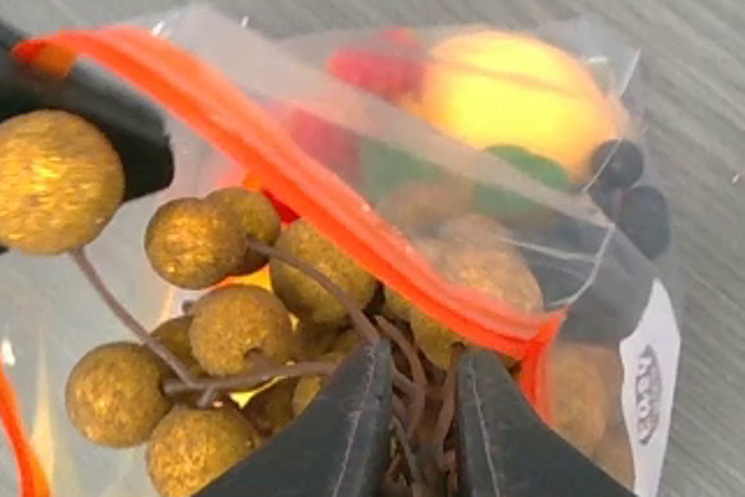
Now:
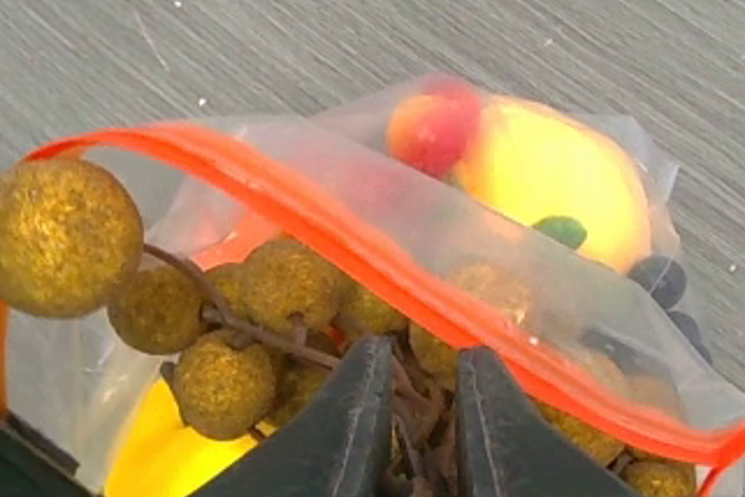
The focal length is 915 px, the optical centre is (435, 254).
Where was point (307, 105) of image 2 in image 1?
[338, 21]
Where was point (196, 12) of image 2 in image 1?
out of view
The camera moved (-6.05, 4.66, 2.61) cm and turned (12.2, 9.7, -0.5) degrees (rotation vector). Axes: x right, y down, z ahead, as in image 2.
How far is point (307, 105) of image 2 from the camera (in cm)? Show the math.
Match in image 1: (338, 21)
Lens distortion: small
Without the rotation = (338, 21) rotated by (-12.2, -9.7, 0.5) degrees = (183, 215)
Disparity in x = 183 - 307 = -124 px
Pixels from centre = 183 - 435 = -252 px
Depth = (focal length · move right - pixels from centre · move ahead) / disparity = (915 · (-6.05) - (-252) · 2.61) / (-124) = (-5535.75 - (-657.72)) / (-124) = -4878.03 / (-124) = 39.3 cm
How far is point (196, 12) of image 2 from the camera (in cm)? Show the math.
Match in image 1: out of view, so can't triangulate
Estimated depth ≈ 41.4 cm
